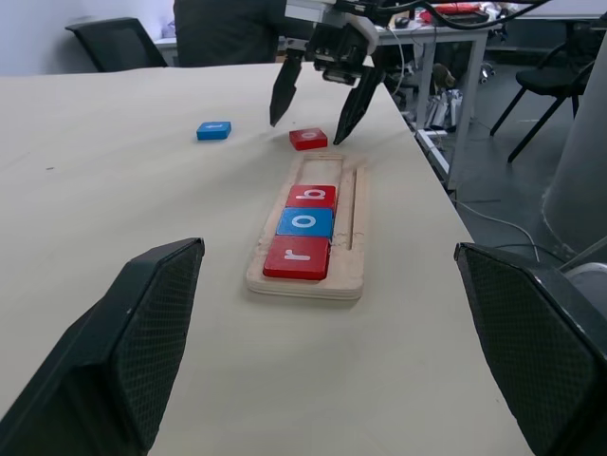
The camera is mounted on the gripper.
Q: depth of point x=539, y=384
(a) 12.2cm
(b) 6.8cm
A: (b) 6.8cm
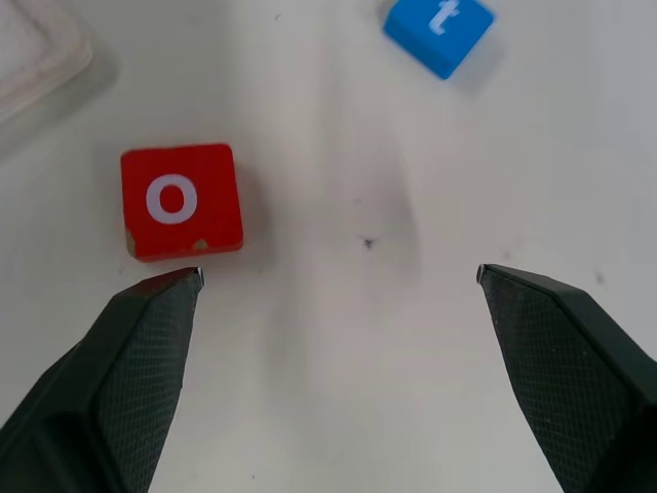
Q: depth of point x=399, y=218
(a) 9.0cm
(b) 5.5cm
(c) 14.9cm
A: (c) 14.9cm
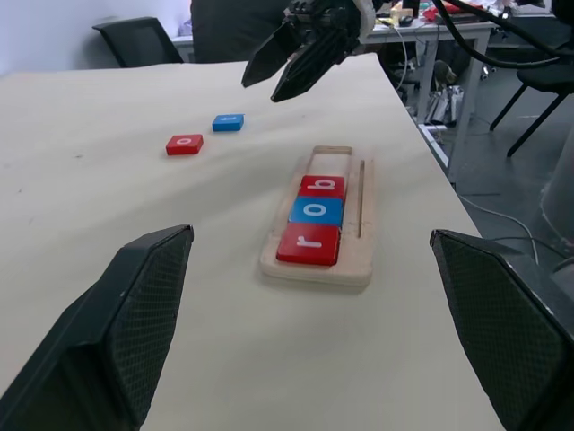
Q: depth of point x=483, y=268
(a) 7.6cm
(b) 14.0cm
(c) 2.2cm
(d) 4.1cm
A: (a) 7.6cm
